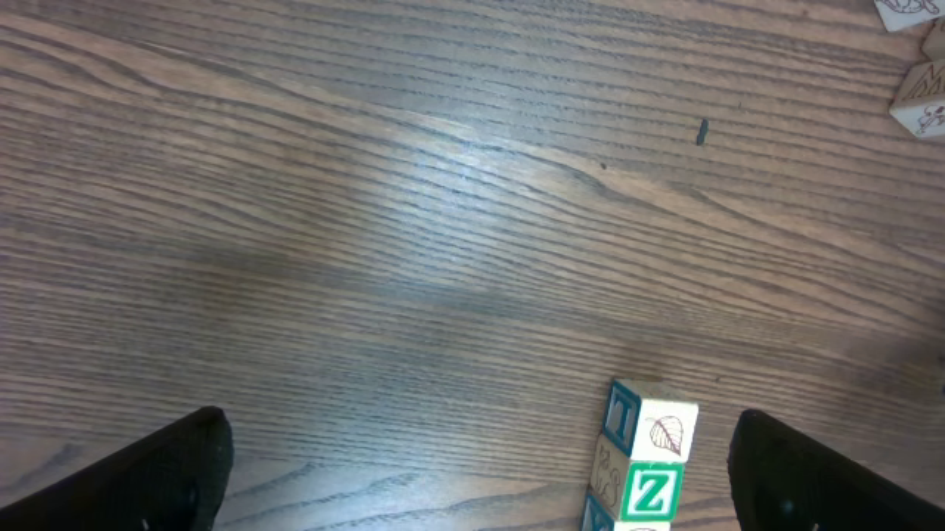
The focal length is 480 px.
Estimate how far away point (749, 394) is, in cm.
26.8
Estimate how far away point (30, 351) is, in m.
0.188
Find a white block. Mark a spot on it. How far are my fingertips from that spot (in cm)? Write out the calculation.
Where the fingertips would meet: at (469, 436), depth: about 9.5 cm
White block: at (917, 109), depth: about 25.3 cm
Forward = object depth - fingertip depth = 25.3 - 9.5 = 15.8 cm
Right of the fingertips: about 23.6 cm
Down from the fingertips: about -11.7 cm
Distance = sqrt(forward^2 + right^2 + down^2) = sqrt(15.8^2 + 23.6^2 + (-11.7)^2) = 30.7 cm
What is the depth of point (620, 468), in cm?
22.7
